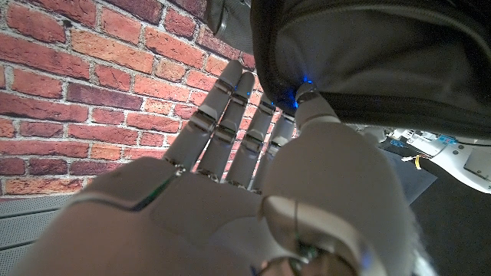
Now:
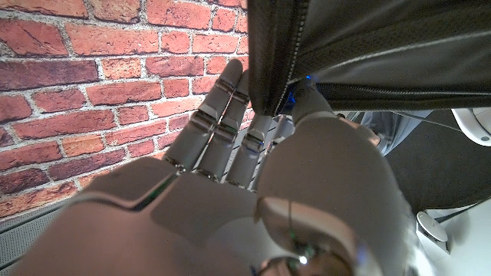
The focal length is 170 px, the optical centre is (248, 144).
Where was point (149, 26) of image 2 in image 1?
[186, 86]
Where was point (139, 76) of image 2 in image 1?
[167, 114]
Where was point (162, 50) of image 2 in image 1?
[189, 101]
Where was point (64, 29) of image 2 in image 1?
[134, 77]
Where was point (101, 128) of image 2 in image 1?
[124, 143]
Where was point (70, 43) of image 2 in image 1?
[133, 85]
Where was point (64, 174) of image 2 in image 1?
[80, 171]
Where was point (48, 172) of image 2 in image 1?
[70, 165]
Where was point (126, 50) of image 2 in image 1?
[165, 96]
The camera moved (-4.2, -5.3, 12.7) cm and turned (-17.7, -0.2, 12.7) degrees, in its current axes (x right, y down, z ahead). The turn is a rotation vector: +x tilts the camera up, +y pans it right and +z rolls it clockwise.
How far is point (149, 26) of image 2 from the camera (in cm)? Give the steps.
Match in image 1: (186, 86)
Lens distortion: small, but non-square pixels can throw off triangulation
Estimated depth ≈ 43.8 cm
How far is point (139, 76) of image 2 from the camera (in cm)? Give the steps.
Match in image 1: (167, 114)
Lens distortion: small, but non-square pixels can throw off triangulation
Estimated depth ≈ 49.7 cm
